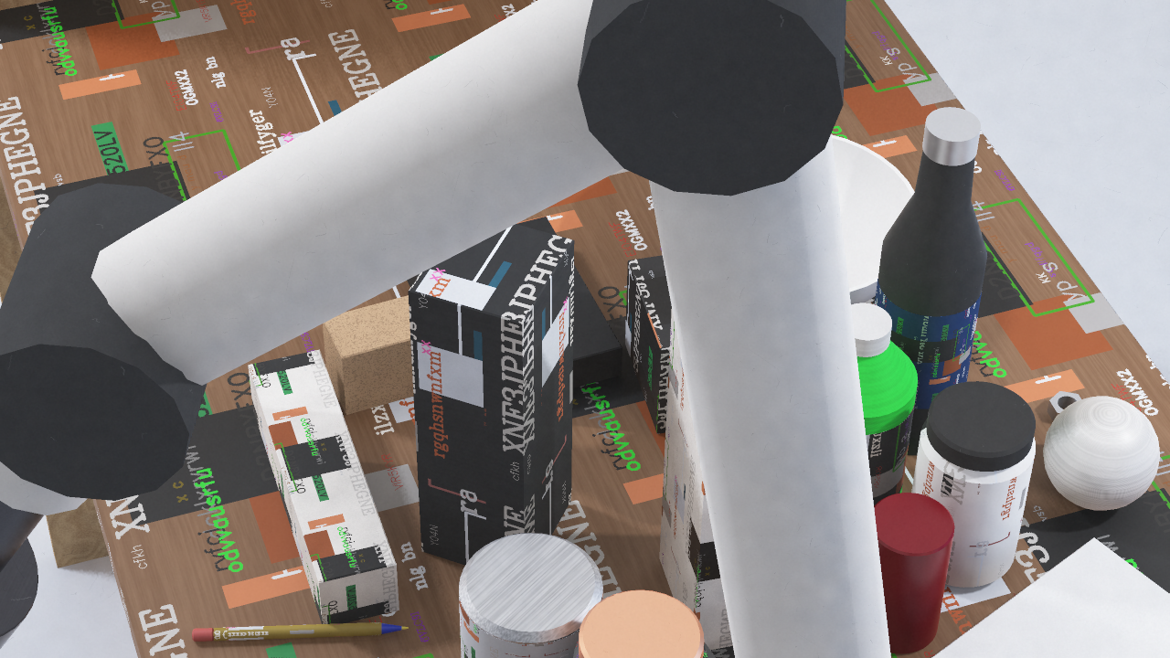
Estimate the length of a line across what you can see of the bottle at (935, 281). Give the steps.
Actual size: about 5.9 cm
Edges: (878, 272), (981, 289)
Size in pixels = sqrt((981 - 878)^2 + (289 - 272)^2) = 104 px
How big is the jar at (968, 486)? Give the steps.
Actual size: about 12.0 cm
Edges: (949, 584), (989, 383)
Size in pixels = sqrt((989 - 949)^2 + (584 - 383)^2) = 205 px
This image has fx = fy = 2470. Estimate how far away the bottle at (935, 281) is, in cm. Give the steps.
Distance from the camera = focal length * actual size / size in pixels = 2470 * 5.9 / 104 = 140.1 cm
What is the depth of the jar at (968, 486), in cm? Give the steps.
Distance from the camera = focal length * actual size / size in pixels = 2470 * 12.0 / 205 = 144.6 cm
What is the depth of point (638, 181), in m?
1.66
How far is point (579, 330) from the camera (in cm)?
152.2
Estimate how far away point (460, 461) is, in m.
1.36
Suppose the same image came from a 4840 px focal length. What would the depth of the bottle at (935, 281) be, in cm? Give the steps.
Distance from the camera = focal length * actual size / size in pixels = 4840 * 5.9 / 104 = 274.6 cm
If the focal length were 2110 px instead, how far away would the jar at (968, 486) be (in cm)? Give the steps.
Distance from the camera = focal length * actual size / size in pixels = 2110 * 12.0 / 205 = 123.5 cm
